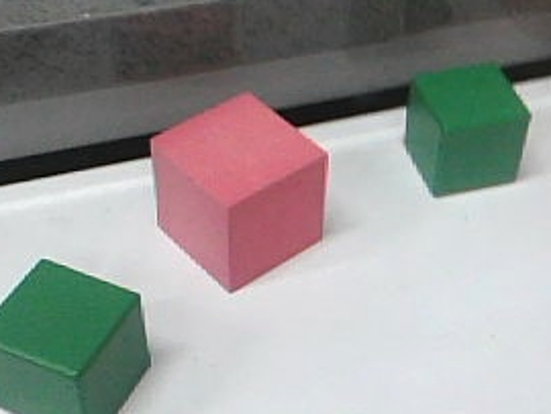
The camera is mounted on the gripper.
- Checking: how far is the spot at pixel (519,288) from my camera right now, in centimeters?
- 48.4 centimeters
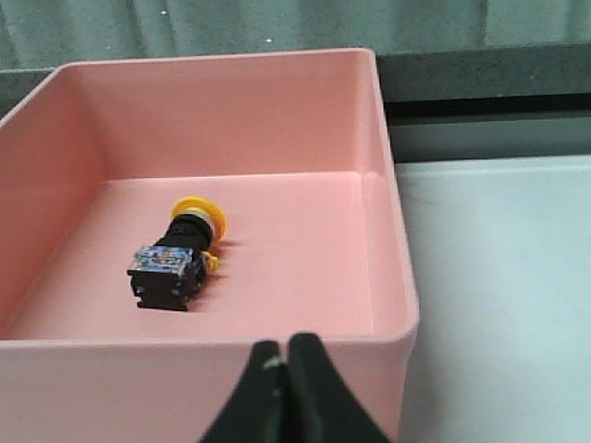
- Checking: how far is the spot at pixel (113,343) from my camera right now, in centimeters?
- 22.7 centimeters
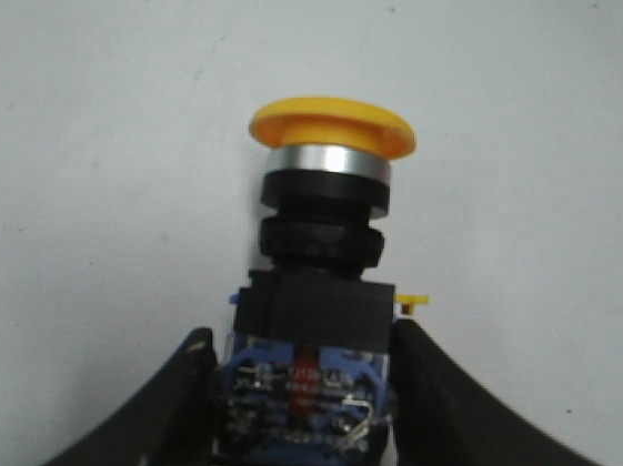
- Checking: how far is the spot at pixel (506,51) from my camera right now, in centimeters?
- 17.7 centimeters
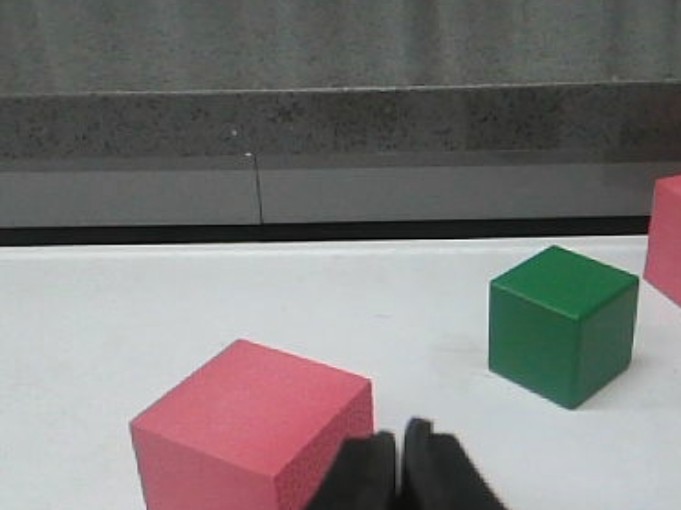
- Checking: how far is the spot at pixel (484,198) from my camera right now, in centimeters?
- 54.2 centimeters
